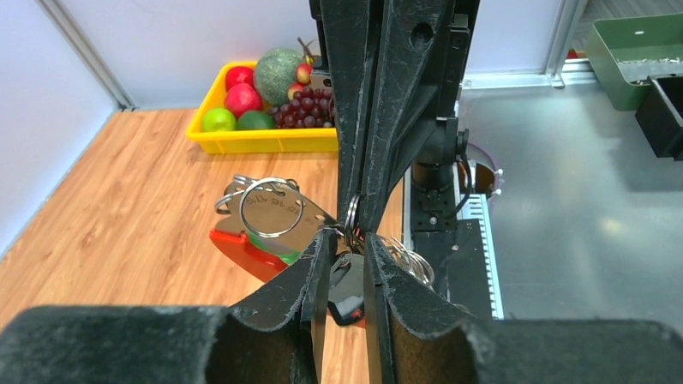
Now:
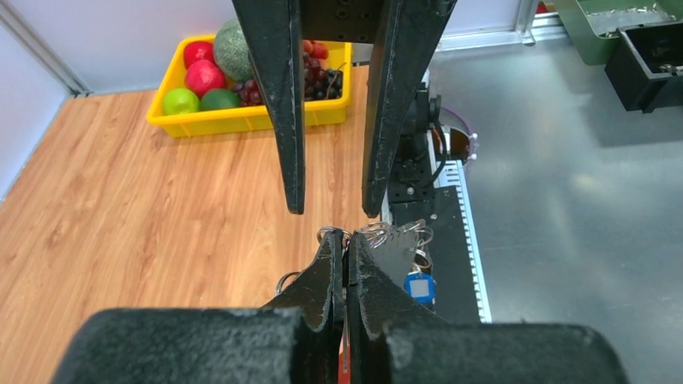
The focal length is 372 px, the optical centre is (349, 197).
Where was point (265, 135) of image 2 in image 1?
[295, 157]
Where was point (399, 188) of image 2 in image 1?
[423, 217]
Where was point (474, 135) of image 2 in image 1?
[499, 171]
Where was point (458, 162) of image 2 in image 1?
[483, 196]
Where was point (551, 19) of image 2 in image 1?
[581, 64]
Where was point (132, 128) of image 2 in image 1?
[171, 142]
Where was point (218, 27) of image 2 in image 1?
[260, 54]
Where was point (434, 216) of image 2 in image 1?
[455, 247]
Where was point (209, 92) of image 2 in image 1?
[246, 113]
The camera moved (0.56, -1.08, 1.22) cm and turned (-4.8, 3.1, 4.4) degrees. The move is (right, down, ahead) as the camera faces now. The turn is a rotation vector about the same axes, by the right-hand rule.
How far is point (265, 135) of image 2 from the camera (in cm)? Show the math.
In image 1: (295, 157)
Lens distortion: small
With the camera's turn undone = (295, 157) rotated by (4.8, -3.1, -4.4) degrees = (269, 130)
Parallax in y = 130 - 135 = -5 px, too small to triangulate
Depth by eye ≈ 68.4 cm
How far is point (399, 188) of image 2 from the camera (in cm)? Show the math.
In image 1: (423, 217)
Lens distortion: small
With the camera's turn undone = (423, 217) rotated by (4.8, -3.1, -4.4) degrees = (402, 181)
Parallax in y = 181 - 188 = -7 px, too small to triangulate
Depth by eye ≈ 56.7 cm
